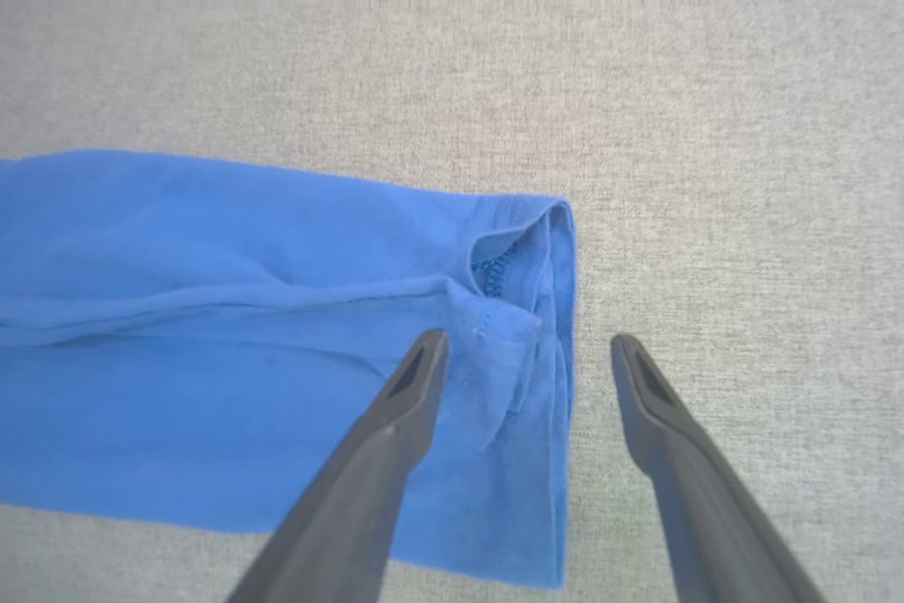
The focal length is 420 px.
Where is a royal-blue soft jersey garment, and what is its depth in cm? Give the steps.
Pixel: (207, 294)
Endpoints: (247, 531), (287, 170)
Apparent size = sqrt((287 - 247)^2 + (531 - 170)^2) = 363 px
Physical size ≈ 12.8 cm
Distance from the camera = focal length * physical size / apparent size = 420 * 12.8 / 363 = 14.8 cm
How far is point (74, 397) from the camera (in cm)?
14.9
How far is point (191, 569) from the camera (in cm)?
15.1
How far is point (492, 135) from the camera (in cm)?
15.4
